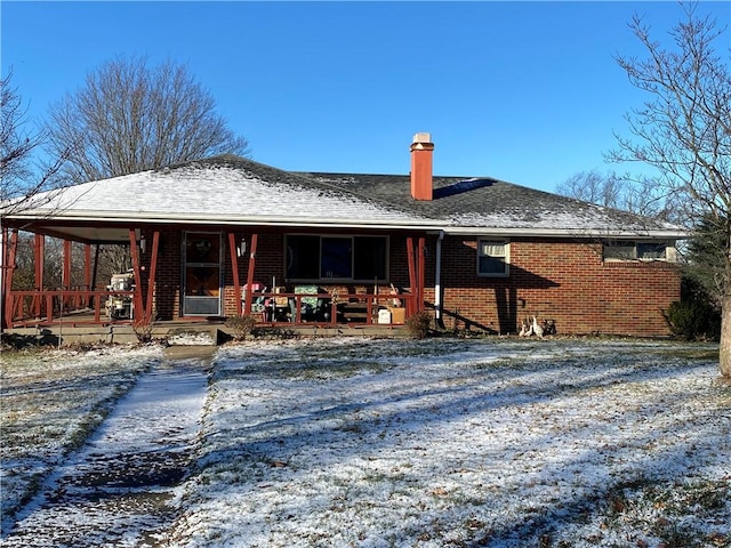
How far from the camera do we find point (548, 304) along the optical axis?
15914mm

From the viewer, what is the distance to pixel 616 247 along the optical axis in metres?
16.0

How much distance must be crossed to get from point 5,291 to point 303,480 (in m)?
10.5

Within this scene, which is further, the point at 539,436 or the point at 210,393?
the point at 210,393

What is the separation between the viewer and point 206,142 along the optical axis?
1352 inches

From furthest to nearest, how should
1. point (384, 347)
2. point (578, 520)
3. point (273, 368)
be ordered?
point (384, 347) → point (273, 368) → point (578, 520)

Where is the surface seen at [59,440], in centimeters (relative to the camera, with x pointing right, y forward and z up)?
(-294, 616, -160)

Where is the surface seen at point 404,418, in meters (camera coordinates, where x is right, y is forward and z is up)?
(0.43, 6.96, -1.57)

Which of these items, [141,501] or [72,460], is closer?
[141,501]

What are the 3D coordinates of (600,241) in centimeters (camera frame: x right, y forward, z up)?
(559, 1524, 78)

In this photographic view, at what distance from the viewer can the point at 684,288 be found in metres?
16.4

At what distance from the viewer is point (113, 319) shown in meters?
14.8

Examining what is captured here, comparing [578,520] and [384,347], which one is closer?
[578,520]

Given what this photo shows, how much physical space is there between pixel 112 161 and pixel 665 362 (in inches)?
1097

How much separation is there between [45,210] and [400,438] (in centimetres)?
928

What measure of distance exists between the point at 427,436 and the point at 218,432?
2082 millimetres

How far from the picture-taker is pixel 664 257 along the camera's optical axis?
16.2m

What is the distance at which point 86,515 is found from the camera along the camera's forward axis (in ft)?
14.8

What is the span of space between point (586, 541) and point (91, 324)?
11420 millimetres

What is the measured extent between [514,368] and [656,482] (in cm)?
496

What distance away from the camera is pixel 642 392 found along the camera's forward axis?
8.19 m

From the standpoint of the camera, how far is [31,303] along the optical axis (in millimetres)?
16188

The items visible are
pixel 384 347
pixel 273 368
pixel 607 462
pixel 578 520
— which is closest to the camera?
pixel 578 520
